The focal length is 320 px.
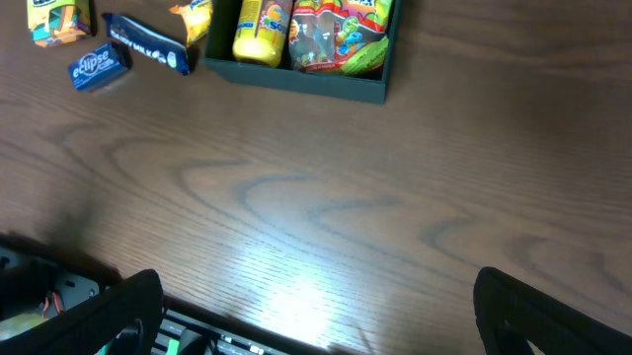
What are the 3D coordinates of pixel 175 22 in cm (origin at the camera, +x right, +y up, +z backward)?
(-19.0, 21.3, -43.9)

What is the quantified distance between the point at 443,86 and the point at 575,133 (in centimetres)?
14.8

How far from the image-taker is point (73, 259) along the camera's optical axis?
45.5 cm

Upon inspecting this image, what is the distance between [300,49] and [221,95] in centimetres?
12.5

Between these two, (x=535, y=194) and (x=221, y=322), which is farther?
(x=221, y=322)

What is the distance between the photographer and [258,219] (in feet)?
1.336

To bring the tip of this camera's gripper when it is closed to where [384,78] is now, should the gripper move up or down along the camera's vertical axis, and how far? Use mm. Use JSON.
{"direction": "up", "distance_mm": 130}

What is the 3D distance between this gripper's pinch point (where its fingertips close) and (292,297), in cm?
32.3

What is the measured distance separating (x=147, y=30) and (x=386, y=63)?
1.068 feet

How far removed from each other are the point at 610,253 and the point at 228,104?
46.8 cm

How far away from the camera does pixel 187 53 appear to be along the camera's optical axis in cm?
43.0

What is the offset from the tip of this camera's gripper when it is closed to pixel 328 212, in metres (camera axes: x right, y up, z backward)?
(0.019, -0.009, -0.297)

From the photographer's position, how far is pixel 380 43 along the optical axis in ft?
1.140

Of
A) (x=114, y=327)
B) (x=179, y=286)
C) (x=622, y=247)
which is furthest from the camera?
(x=179, y=286)

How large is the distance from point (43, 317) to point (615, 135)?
0.720 metres

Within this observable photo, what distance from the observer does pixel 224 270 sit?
41.3 cm

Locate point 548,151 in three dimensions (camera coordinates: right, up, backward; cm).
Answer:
(26.0, 2.7, -35.0)

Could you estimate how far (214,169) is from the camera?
421mm

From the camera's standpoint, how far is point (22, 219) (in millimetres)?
474

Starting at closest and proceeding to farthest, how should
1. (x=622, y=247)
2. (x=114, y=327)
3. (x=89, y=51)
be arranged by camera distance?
1. (x=114, y=327)
2. (x=622, y=247)
3. (x=89, y=51)

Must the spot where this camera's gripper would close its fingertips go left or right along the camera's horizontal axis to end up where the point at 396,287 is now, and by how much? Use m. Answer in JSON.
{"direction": "right", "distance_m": 0.098}

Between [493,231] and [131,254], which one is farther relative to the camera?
[131,254]

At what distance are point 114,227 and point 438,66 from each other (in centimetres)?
47.6

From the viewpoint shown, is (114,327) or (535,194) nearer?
(114,327)

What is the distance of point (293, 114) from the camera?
15.90 inches

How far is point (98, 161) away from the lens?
45.3 cm

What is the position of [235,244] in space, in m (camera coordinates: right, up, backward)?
(-0.100, -0.087, -0.411)
